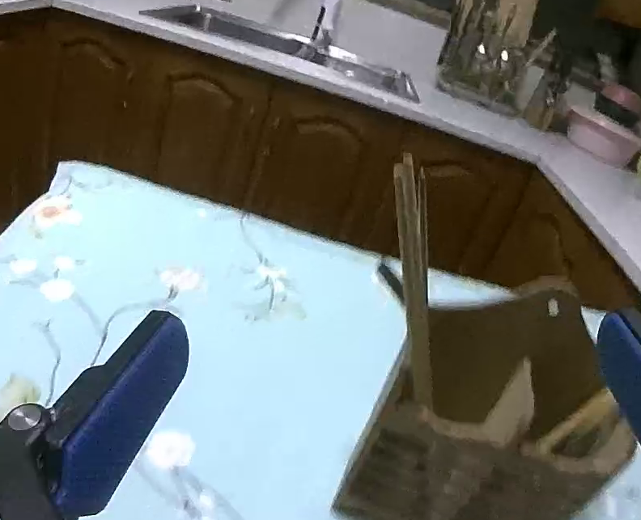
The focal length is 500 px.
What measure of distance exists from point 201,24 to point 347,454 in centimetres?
135.6

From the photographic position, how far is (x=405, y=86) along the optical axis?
1396 millimetres

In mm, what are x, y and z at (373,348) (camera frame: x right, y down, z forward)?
(48, 85, 467)

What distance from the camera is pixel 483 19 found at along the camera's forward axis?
1368 mm

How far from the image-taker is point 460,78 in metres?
1.496

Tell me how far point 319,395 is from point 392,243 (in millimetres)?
1014

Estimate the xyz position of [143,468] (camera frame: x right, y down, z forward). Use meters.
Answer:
(-0.117, 0.138, 0.292)

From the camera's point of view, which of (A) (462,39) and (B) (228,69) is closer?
(B) (228,69)

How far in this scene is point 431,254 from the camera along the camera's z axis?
1.388m

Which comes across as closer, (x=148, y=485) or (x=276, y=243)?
(x=148, y=485)

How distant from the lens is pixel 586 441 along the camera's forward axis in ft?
0.886

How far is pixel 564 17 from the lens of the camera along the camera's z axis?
1.585 m

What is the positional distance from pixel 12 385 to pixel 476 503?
0.313 meters

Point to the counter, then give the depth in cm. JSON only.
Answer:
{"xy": [218, 366], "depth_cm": 39.1}

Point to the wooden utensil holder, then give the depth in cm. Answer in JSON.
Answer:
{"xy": [477, 462], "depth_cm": 25.2}

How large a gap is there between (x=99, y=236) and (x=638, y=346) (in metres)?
0.481

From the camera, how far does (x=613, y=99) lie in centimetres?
141.1

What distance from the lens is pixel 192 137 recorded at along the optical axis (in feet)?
4.193

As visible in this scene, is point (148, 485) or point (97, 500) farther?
point (148, 485)
